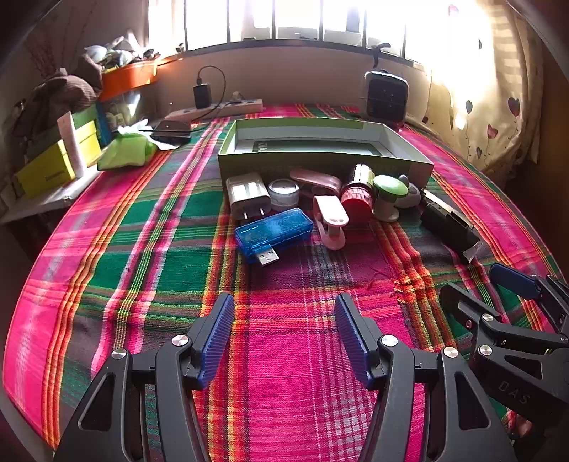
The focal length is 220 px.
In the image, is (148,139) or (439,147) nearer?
(148,139)

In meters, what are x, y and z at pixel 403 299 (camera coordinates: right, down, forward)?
(0.079, 0.038, 0.126)

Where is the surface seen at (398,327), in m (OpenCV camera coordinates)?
(0.070, 0.052, 0.113)

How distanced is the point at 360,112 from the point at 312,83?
0.22 meters

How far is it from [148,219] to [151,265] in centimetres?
6.6

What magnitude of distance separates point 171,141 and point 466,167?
1.844ft

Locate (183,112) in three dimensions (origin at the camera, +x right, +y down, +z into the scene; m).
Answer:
(-0.259, -0.333, 0.450)

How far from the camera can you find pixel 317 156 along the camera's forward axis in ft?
0.65

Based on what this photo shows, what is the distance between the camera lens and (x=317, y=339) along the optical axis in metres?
0.11

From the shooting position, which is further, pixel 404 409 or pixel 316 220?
pixel 316 220

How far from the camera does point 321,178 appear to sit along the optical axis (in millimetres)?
187

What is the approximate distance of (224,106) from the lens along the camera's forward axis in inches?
17.77

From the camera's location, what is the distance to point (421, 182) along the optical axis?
0.22 metres

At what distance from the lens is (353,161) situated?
20.2cm

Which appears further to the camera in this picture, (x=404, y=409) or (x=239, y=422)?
(x=239, y=422)

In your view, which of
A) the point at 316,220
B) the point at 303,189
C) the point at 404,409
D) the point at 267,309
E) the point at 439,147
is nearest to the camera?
the point at 404,409

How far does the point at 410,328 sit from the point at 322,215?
0.314ft

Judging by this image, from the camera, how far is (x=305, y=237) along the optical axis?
0.16 m

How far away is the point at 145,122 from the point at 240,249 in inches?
14.74

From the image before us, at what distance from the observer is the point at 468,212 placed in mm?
199

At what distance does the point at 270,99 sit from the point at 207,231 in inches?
23.43

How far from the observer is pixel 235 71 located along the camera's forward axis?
0.51 metres

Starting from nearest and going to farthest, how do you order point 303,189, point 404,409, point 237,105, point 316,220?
1. point 404,409
2. point 316,220
3. point 303,189
4. point 237,105
